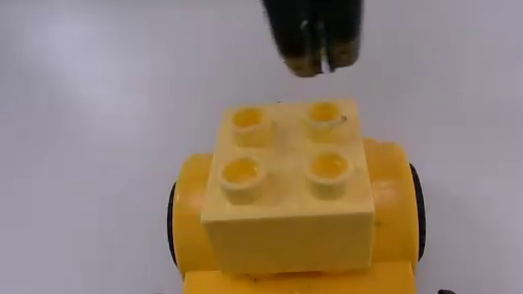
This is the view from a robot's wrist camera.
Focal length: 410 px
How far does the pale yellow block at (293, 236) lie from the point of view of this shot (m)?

0.082

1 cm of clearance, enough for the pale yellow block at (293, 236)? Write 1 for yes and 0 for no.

0

